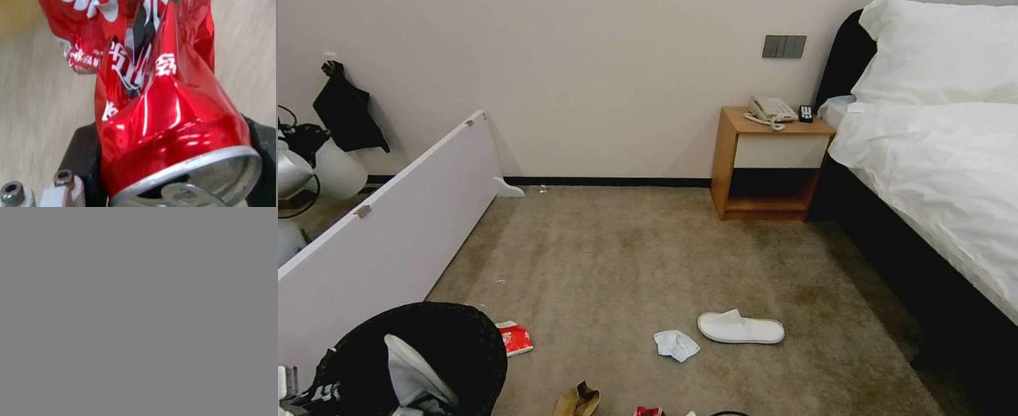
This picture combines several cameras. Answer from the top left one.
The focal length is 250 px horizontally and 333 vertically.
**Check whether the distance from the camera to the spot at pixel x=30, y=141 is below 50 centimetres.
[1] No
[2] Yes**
[2]

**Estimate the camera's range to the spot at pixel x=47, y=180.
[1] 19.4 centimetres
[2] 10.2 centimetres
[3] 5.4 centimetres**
[1]

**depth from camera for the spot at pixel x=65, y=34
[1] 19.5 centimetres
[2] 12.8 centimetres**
[2]

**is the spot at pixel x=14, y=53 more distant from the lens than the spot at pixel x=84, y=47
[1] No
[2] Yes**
[2]

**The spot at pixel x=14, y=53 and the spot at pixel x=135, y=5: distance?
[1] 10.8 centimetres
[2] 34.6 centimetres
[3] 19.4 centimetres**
[3]

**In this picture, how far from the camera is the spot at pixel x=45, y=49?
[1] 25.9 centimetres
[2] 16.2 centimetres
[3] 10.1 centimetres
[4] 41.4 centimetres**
[1]

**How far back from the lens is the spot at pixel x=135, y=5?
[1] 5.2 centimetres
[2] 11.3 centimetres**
[2]

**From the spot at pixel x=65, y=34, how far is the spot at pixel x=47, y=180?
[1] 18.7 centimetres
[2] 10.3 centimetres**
[2]

